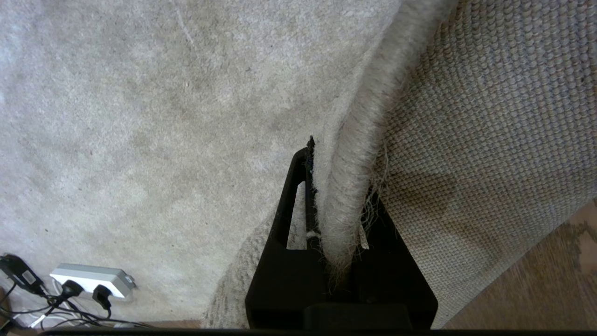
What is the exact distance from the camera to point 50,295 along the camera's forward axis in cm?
78.1

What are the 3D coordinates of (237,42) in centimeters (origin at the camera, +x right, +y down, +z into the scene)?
(-5.4, -11.3, 26.2)

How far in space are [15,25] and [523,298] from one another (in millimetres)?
644

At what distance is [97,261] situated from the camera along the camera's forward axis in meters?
0.607

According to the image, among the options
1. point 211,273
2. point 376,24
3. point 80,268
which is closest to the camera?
point 376,24

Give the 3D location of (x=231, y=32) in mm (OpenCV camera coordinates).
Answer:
(-59, -120, 258)

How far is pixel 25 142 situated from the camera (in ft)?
1.419

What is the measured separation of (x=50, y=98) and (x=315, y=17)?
345 millimetres

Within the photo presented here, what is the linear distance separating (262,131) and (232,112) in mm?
35

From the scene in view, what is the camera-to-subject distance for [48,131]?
0.403 metres

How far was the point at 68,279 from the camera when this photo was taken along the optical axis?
0.636 m

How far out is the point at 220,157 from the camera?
347mm

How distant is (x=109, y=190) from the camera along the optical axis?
447 millimetres

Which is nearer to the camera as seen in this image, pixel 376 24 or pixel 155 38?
pixel 376 24

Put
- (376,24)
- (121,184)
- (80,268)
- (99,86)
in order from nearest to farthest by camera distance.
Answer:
1. (376,24)
2. (99,86)
3. (121,184)
4. (80,268)

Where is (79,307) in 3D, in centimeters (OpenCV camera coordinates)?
(-58.3, 35.9, 78.6)

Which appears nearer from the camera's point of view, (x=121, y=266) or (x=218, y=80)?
(x=218, y=80)

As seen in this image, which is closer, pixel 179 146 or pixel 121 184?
pixel 179 146

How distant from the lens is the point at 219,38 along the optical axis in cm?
26.4

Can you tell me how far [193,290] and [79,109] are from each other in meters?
0.370

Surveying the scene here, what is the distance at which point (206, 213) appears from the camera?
41.5cm

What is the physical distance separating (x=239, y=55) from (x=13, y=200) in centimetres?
57.7

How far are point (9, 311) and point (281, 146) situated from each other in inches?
47.77
